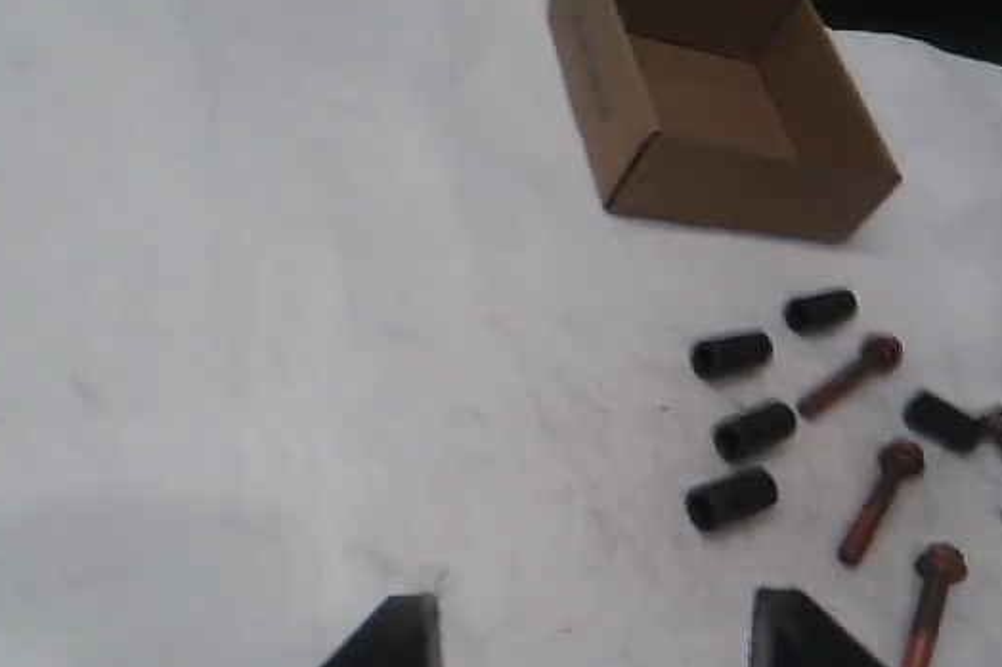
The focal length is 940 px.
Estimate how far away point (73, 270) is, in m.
0.310
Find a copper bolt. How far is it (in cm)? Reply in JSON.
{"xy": [899, 461], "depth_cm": 41.5}
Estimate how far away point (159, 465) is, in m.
0.284
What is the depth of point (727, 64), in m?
0.568
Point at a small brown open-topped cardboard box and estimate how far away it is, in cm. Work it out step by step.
Pixel: (721, 113)
Edges: (576, 113), (869, 113)
Apparent size = 869 - 576 = 293 px
Real size ≈ 15.9 cm
Depth = focal length · real size / apparent size = 940 · 15.9 / 293 = 51.0 cm
